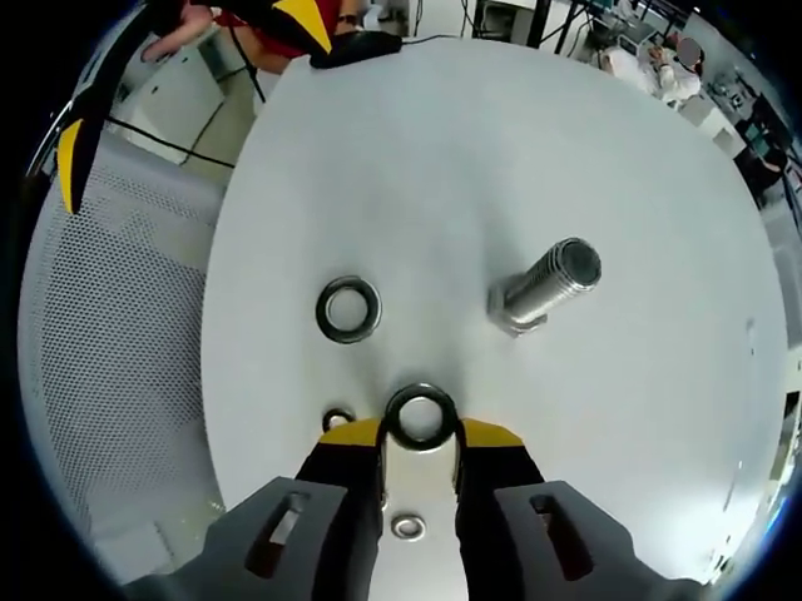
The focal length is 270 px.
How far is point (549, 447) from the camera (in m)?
0.12
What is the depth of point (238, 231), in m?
0.16
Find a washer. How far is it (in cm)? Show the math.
Location: (348, 282)
Edges: (348, 276), (348, 343)
Size in pixels = 343 - 276 = 67 px
True size ~ 3.7 cm
Depth = focal length * true size / size in pixels = 270 * 3.7 / 67 = 14.9 cm
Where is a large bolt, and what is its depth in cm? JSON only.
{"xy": [521, 299], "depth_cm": 10.6}
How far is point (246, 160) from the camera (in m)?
0.18
